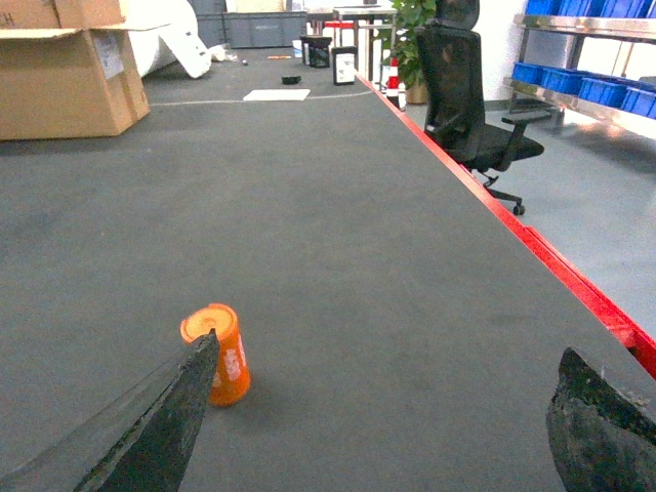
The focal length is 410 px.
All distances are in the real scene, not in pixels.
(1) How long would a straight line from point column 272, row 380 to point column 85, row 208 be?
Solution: 21.3 in.
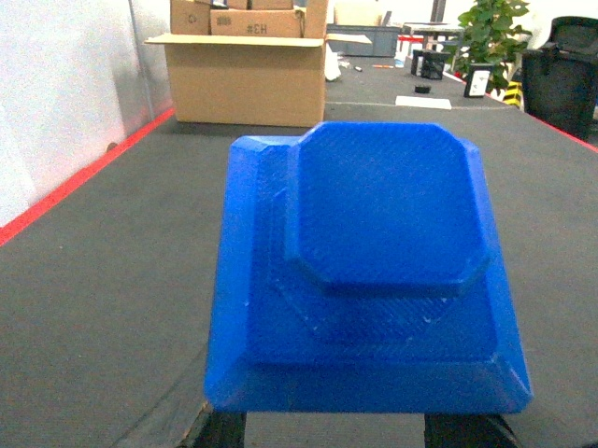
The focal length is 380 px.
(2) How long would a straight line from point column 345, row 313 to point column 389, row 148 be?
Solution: 1.2 in.
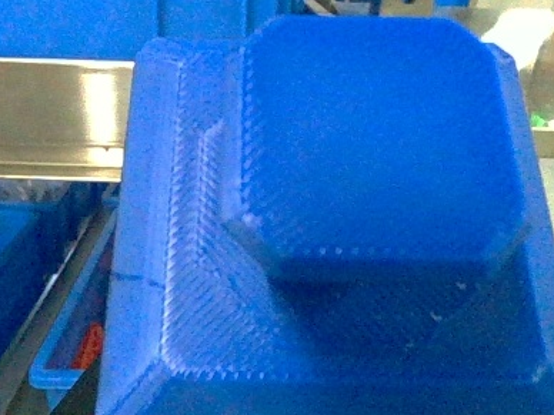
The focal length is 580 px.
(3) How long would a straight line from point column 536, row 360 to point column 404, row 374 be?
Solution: 0.5 in.
